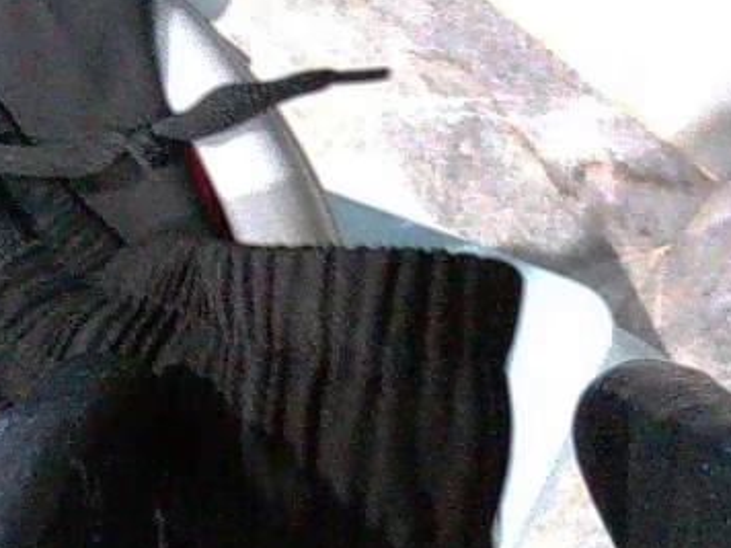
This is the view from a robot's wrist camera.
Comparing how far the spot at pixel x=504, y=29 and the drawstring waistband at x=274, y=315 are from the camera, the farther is the spot at pixel x=504, y=29.
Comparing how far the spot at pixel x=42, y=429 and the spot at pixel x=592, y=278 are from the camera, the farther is the spot at pixel x=592, y=278.
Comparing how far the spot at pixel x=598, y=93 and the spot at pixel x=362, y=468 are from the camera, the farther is the spot at pixel x=598, y=93.
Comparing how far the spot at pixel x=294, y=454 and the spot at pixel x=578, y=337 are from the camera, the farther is the spot at pixel x=578, y=337.
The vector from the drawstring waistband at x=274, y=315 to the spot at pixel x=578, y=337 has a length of 13.0 inches.
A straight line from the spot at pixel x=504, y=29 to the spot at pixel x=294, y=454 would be 29.4 inches long.
